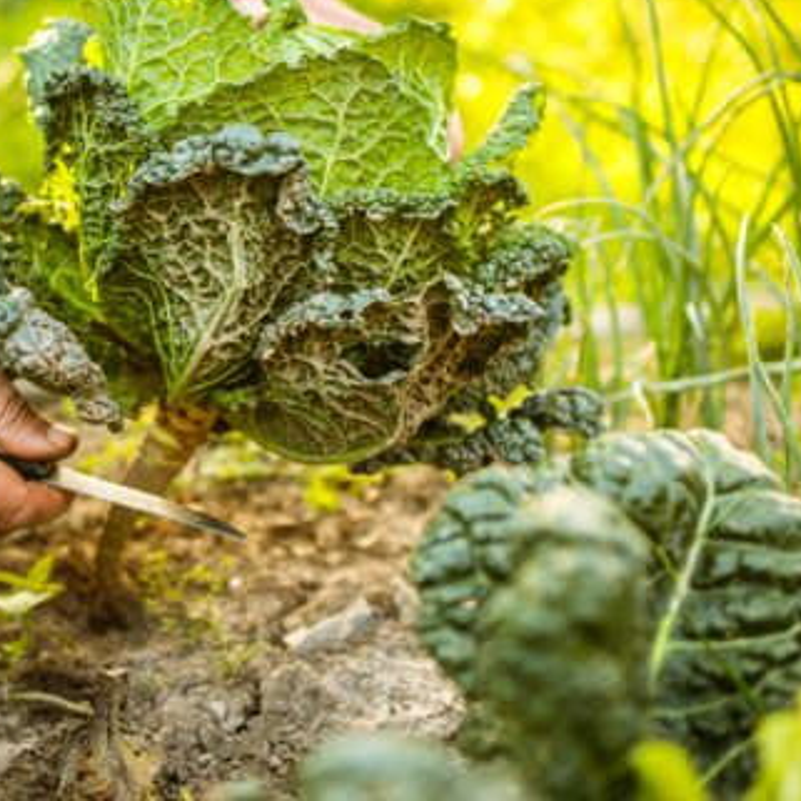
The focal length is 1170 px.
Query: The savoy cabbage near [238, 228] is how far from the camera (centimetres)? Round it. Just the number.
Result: 43
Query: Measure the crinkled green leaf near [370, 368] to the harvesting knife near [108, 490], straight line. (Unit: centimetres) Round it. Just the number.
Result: 12
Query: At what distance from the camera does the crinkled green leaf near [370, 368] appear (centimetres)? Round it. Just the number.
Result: 46
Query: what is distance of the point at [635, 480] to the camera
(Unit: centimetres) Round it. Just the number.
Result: 34
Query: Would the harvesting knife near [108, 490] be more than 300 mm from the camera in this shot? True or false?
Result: True.
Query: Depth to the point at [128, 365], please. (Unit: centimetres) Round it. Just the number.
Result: 51
